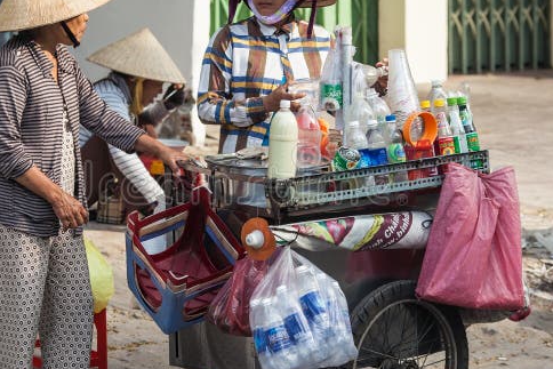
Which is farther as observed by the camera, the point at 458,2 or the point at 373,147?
the point at 458,2

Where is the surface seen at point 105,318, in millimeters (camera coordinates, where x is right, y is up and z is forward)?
(-724, -567, 10394)

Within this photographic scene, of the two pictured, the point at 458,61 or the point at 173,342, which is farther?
the point at 458,61

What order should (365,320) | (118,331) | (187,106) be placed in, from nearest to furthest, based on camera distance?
(365,320), (118,331), (187,106)

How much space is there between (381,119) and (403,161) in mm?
207

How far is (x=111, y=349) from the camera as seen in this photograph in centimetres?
1097

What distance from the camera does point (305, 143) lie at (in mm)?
8551

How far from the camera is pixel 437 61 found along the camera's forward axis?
936 inches

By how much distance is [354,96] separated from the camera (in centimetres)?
889

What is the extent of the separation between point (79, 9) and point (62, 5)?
6 centimetres

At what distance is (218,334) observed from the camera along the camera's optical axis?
8661mm

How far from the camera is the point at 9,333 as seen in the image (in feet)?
28.5

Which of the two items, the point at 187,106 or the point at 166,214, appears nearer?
the point at 166,214

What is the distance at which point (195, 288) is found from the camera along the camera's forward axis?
8.53 metres

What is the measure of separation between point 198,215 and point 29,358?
813 mm

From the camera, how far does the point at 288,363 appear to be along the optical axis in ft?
26.5

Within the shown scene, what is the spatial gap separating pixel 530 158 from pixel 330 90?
9.58 meters

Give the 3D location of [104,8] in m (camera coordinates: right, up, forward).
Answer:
(-1.38, 1.41, 19.68)

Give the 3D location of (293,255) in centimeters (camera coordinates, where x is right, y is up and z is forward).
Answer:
(6, -24, 824)

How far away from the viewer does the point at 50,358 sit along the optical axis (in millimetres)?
8968

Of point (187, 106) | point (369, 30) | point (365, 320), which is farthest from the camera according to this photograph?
point (369, 30)

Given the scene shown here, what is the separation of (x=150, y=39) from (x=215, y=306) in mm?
4619

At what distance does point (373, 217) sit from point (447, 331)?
0.69m
